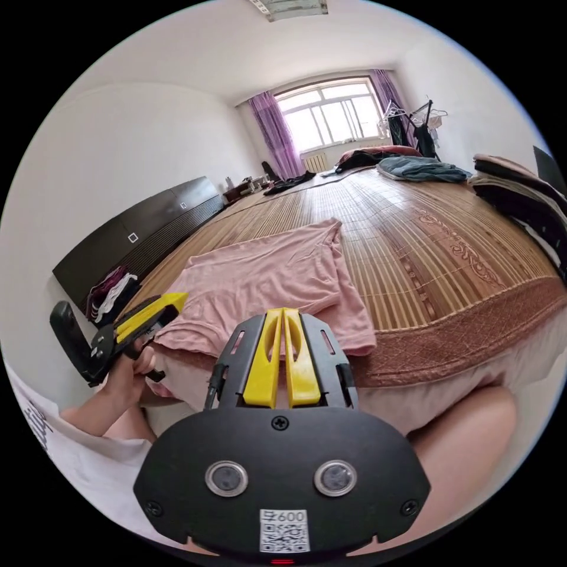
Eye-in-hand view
Please identify which of the spot at [321, 187] and the spot at [377, 193] is nearest the camera. -> The spot at [377, 193]
Please identify which of the spot at [358, 230] and the spot at [324, 186] is nearest the camera. -> The spot at [358, 230]
Please identify which of the spot at [203, 336] and the spot at [245, 267] is nearest the camera. -> The spot at [203, 336]
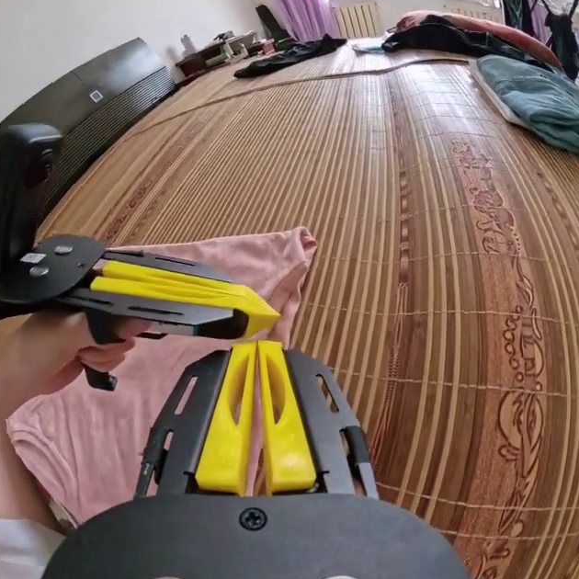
Please identify which of the spot at [417, 497] and the spot at [96, 406] is nearest the camera. -> The spot at [417, 497]
Please identify which of the spot at [237, 303] and the spot at [381, 118] is nearest the camera. -> The spot at [237, 303]
Please identify which of the spot at [441, 474] and the spot at [214, 371] is nearest the camera. -> The spot at [214, 371]
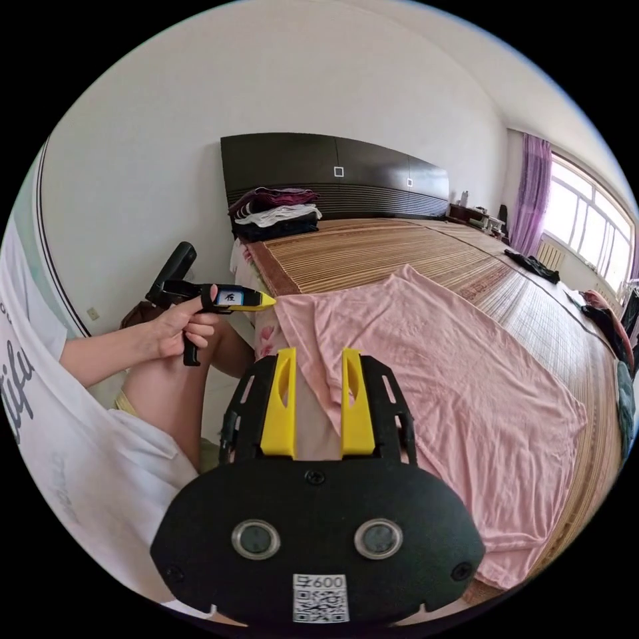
Please identify which of the spot at [418, 306] and the spot at [350, 253] is nearest the camera. -> The spot at [418, 306]
Please identify which of the spot at [228, 173] and the spot at [410, 359] is nearest the camera. -> The spot at [410, 359]
Please identify which of the spot at [489, 343] and the spot at [332, 202] is nearest the camera. -> The spot at [489, 343]
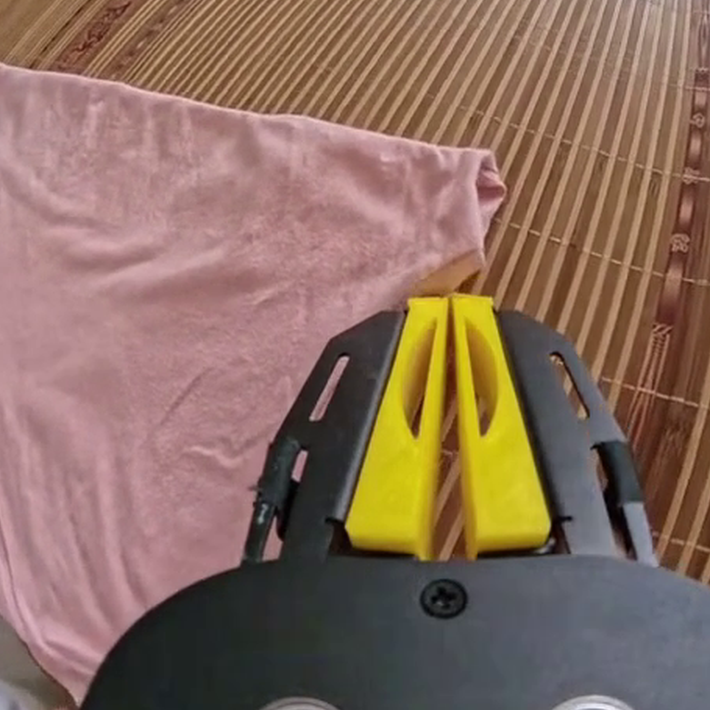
Please identify which of the spot at [578, 22] and the spot at [145, 89] is nearest the camera. -> The spot at [578, 22]
Please identify which of the spot at [220, 359] and the spot at [637, 386] is nearest the camera. -> The spot at [637, 386]
